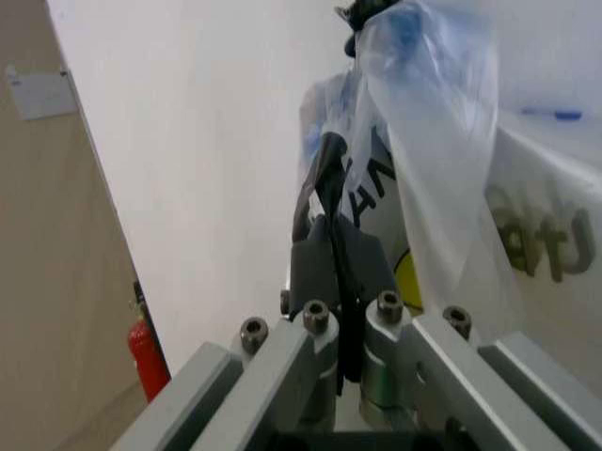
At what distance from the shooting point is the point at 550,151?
203 mm

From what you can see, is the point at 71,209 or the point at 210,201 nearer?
the point at 210,201

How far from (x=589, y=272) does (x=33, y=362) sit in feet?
7.76

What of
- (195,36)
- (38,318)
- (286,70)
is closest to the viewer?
(286,70)

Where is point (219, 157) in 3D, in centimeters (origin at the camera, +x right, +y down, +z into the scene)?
(-13.0, -8.6, 50.0)

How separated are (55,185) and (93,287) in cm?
52.7

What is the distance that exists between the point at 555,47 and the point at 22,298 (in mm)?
2356

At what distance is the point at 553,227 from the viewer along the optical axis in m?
0.20

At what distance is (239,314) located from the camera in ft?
1.85

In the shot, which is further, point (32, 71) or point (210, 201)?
point (32, 71)

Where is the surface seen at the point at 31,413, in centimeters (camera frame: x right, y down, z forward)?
(-150.7, 79.0, 170.0)

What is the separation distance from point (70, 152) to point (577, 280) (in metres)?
2.43

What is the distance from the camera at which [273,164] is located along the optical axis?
0.43 meters

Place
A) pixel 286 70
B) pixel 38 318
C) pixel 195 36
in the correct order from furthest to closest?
pixel 38 318 > pixel 195 36 > pixel 286 70

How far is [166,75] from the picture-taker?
53.9 centimetres

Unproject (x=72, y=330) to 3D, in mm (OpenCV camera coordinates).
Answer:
(-1399, 479, 1867)

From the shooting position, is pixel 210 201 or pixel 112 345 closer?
pixel 210 201

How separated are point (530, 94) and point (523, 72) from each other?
1.4 centimetres

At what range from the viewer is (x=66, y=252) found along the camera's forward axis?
6.191ft

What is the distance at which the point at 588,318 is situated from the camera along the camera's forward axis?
0.20 meters

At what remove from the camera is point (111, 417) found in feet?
5.60

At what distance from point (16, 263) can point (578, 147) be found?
2363 millimetres

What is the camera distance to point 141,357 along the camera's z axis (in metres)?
0.86
